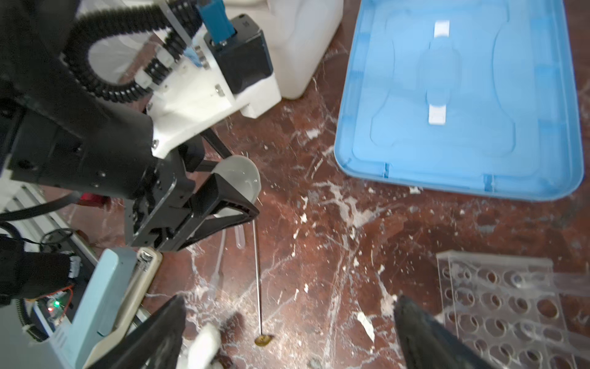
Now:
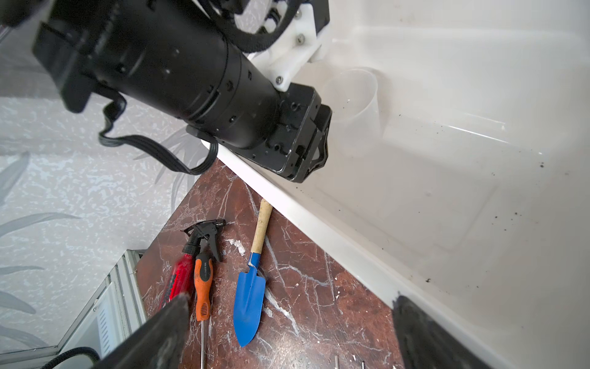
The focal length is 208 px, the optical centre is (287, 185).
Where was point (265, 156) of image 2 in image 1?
moved
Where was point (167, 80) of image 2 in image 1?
moved
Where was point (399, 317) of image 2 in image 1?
on the gripper
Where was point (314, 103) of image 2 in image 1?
moved
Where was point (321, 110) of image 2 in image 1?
moved
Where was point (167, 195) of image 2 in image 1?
hidden
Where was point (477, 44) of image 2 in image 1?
out of view
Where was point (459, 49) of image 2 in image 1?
out of view
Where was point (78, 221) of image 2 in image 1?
out of view
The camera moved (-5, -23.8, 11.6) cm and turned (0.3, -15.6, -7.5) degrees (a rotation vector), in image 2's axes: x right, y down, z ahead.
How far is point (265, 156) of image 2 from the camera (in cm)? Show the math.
Same point in image 1: it moved, so can't triangulate
Estimated depth ≈ 16.6 cm
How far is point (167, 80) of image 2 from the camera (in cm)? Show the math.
Same point in image 1: it moved, so can't triangulate
Estimated depth ≈ 9.8 cm
